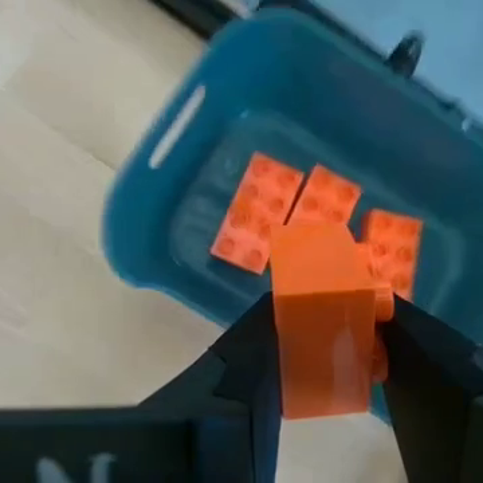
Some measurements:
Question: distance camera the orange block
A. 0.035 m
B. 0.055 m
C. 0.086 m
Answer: C. 0.086 m

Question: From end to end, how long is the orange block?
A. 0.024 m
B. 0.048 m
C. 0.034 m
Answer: B. 0.048 m

